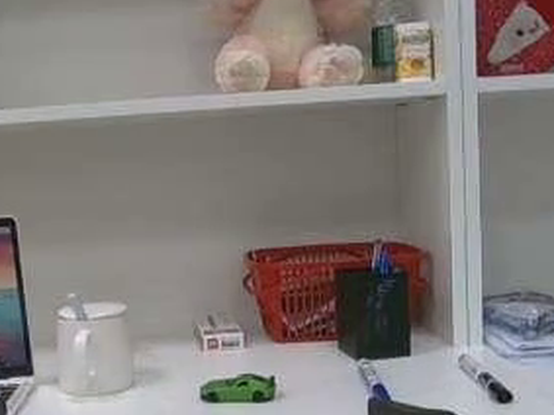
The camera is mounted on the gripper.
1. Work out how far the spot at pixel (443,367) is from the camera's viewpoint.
953 mm
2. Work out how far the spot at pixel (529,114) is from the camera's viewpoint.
1281 mm
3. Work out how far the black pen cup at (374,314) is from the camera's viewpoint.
983 mm
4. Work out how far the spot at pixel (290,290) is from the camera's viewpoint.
1070 mm
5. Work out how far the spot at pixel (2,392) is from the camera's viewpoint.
850 mm
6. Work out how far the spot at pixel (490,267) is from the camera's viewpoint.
1289 mm
